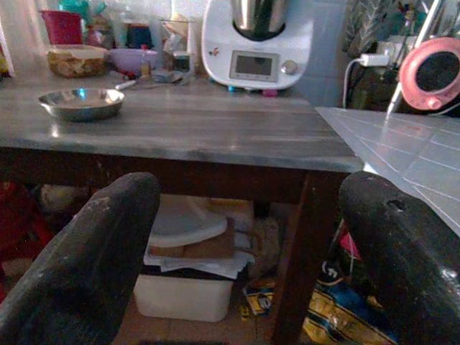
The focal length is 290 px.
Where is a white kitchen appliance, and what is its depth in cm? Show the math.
Location: (258, 44)
Opposite edges: (201, 46), (311, 46)
Size in pixels = 311 - 201 = 110 px
Actual size: about 27.2 cm
Depth = focal length * actual size / size in pixels = 290 * 27.2 / 110 = 71.7 cm
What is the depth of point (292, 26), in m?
0.73
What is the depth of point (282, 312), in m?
0.57
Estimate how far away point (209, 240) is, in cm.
85.1
